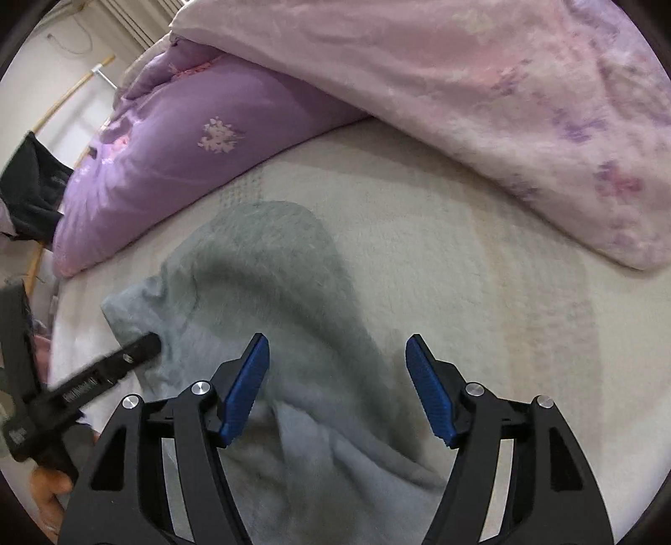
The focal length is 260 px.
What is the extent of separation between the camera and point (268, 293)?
144 mm

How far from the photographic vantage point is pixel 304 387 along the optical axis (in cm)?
12.4

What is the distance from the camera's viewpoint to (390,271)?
0.150 meters

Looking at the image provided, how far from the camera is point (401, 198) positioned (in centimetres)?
16.5

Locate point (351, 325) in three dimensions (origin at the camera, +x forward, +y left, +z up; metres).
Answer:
(0.132, -0.008, -0.028)

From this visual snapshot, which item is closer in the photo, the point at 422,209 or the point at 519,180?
the point at 519,180

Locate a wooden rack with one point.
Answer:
[61, 102]

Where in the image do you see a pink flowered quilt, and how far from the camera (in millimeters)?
(503, 105), 105 millimeters

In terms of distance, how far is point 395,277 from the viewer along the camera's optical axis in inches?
5.82

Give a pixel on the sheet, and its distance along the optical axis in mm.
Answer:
[482, 259], 134 mm

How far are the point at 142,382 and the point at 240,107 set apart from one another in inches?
9.57

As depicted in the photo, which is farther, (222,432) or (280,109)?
(280,109)

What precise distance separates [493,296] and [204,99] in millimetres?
276

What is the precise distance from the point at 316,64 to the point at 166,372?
0.251 meters

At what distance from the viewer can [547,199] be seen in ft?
0.365

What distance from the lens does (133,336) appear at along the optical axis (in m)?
0.155

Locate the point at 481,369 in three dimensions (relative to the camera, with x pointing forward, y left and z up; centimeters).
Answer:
(11.4, -7.7, -5.2)

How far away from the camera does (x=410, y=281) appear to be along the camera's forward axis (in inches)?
5.68

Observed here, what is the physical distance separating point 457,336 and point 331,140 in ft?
0.596

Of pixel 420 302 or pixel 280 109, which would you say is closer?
pixel 420 302
